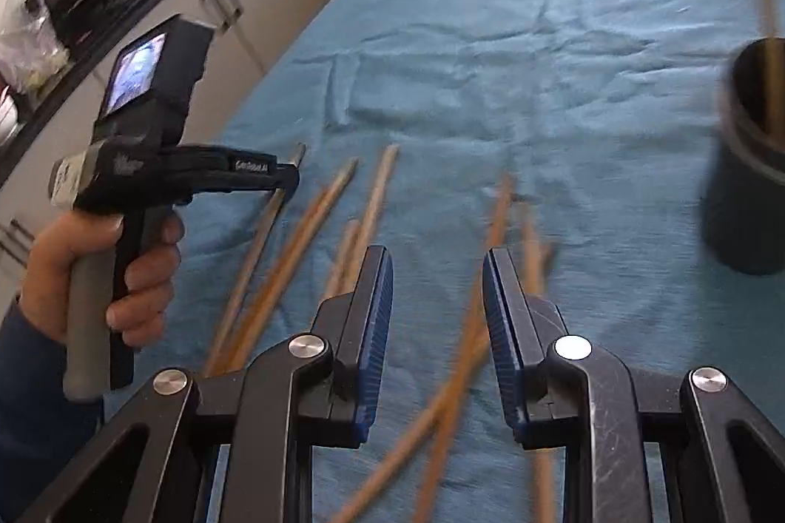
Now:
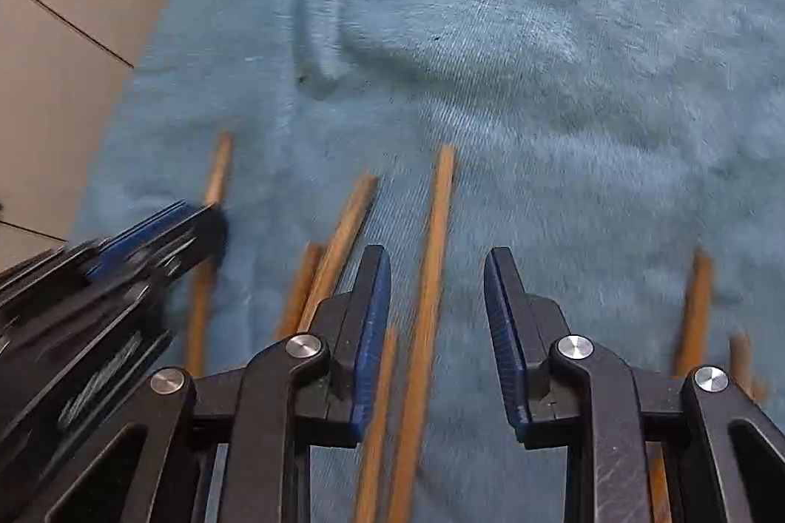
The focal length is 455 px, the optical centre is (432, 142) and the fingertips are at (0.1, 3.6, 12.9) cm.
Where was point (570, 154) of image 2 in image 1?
[448, 145]
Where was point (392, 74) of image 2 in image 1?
[371, 120]
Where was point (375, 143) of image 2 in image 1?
[358, 149]
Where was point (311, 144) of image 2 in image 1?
[328, 153]
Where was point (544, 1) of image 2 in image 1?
[448, 85]
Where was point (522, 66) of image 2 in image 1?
[431, 112]
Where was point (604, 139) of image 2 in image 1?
[466, 137]
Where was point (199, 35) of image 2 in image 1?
[268, 110]
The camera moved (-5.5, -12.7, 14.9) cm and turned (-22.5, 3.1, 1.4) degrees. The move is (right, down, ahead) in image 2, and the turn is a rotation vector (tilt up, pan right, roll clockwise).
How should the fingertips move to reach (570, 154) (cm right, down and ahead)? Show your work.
Match in image 1: (448, 145)
Lens distortion: small
With the camera's turn undone = (448, 145) rotated by (22.5, -3.1, -1.4) degrees = (421, -43)
Shift in y = -43 - 154 = -197 px
Pixels from centre = -43 - 142 = -185 px
Depth = (focal length * move down - pixels from centre * move ahead) / shift = (455 * (-12.7) - (-185) * 14.9) / (-197) = (-5778.5 - (-2756.5)) / (-197) = -3022 / (-197) = 15.3 cm
Right of the camera: about 4.8 cm
Down from the camera: about 0.4 cm
Offset = (right, down, depth) - fingertips = (4.8, 0.4, 15.3) - (0.1, 3.6, 12.9) = (4.7, -3.2, 2.4) cm
Between the fingers? no
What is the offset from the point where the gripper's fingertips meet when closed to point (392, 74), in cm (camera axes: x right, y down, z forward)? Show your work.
Match in image 1: (371, 120)
Lens distortion: small
With the camera's turn undone = (371, 120) rotated by (22.5, -3.1, -1.4) degrees = (335, -72)
Shift in y = -72 - 74 = -146 px
Pixels from centre = -72 - 142 = -214 px
Depth = (focal length * move down - pixels from centre * move ahead) / shift = (455 * (-12.7) - (-214) * 14.9) / (-146) = (-5778.5 - (-3188.6)) / (-146) = -2589.9 / (-146) = 17.7 cm
Right of the camera = (x - centre x) * depth / focal length = (392 - 432) * 17.7 / 455 = -1.6 cm
Down from the camera = (y - centre y) * depth / focal length = (74 - 142) * 17.7 / 455 = -2.6 cm
Offset = (right, down, depth) - fingertips = (-1.6, -2.6, 17.7) - (0.1, 3.6, 12.9) = (-1.7, -6.2, 4.8) cm
Between the fingers? no
